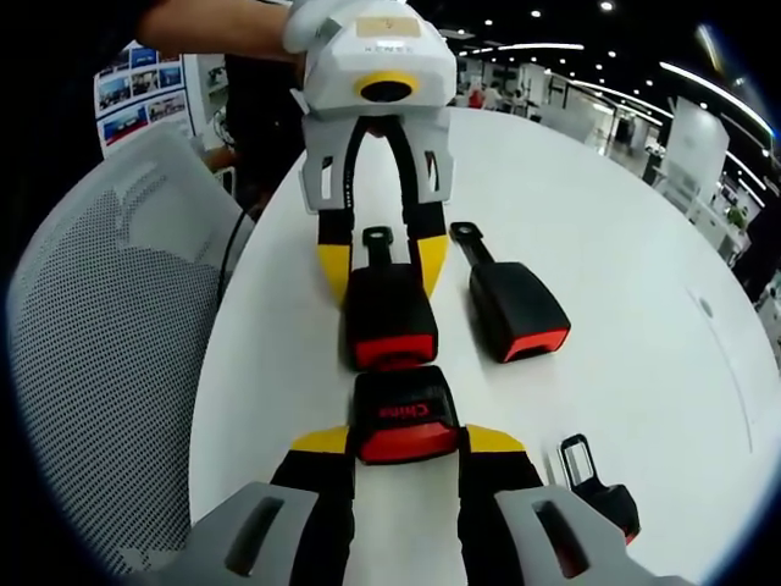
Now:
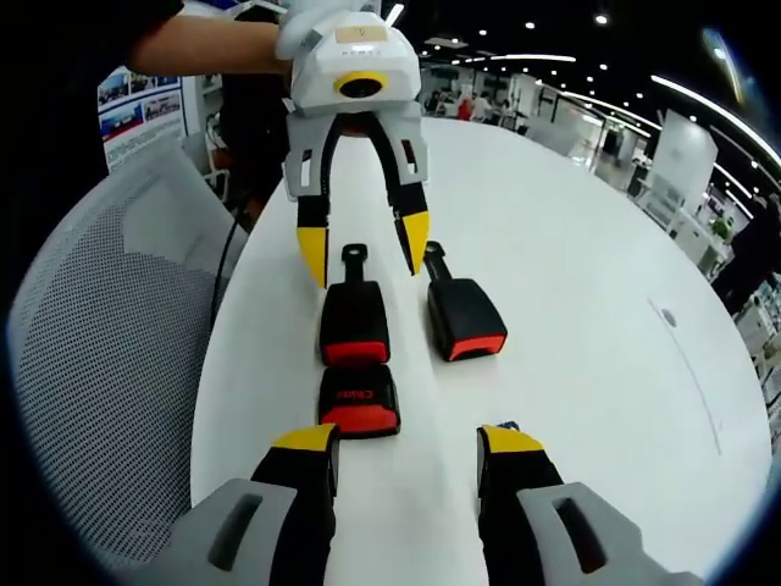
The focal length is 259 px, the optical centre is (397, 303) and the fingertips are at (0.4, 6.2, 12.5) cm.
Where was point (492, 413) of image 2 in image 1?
[556, 424]
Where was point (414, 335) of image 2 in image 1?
[455, 330]
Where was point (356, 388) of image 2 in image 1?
[405, 404]
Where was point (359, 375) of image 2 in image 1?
[403, 383]
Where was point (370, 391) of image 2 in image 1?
[423, 405]
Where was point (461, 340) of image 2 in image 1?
[521, 336]
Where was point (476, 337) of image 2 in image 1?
[537, 333]
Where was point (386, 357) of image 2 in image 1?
[432, 354]
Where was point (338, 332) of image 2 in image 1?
[369, 326]
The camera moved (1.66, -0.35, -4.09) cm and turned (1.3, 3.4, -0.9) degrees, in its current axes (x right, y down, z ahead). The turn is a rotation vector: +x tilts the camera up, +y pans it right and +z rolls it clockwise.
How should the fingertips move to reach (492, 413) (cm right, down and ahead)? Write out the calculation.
Match in image 1: (556, 424)
Lens distortion: too large to triangulate
Depth ~ 17.0 cm
Right of the camera ~ 7.0 cm
Down from the camera ~ 8.2 cm
Offset = (right, down, depth) - fingertips = (7.0, 8.2, 17.0) - (0.4, 6.2, 12.5) = (6.6, 2.0, 4.5) cm
Would the fingertips close on that exact spot? no
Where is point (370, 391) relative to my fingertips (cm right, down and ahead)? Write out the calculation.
Match in image 1: (423, 405)
Lens distortion: too large to triangulate
Depth ~ 15.2 cm
Right of the camera ~ -1.7 cm
Down from the camera ~ 5.4 cm
Offset = (right, down, depth) - fingertips = (-1.7, 5.4, 15.2) - (0.4, 6.2, 12.5) = (-2.1, -0.8, 2.7) cm
Would the fingertips close on that exact spot? no
